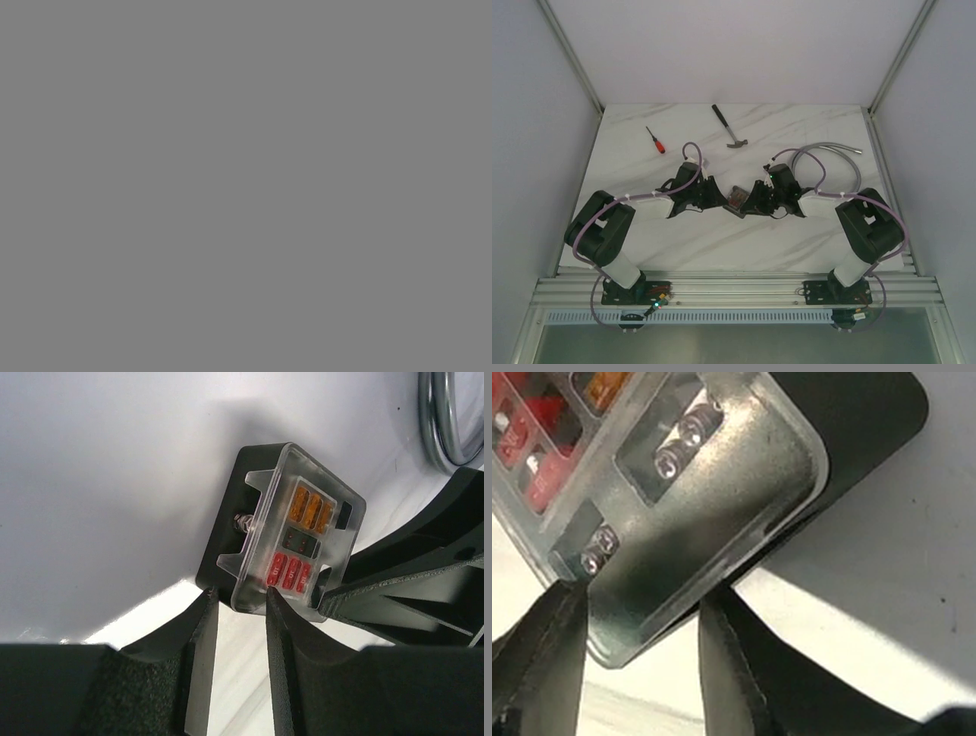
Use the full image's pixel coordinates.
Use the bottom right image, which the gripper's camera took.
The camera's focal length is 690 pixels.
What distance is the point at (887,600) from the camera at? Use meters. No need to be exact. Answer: Around 0.14 m
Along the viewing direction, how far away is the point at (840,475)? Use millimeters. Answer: Around 103 mm
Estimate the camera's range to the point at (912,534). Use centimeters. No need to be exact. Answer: Around 13 cm
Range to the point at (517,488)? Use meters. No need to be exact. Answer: Around 0.15 m
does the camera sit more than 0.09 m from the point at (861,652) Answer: Yes
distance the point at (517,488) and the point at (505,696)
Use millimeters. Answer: Around 80 mm
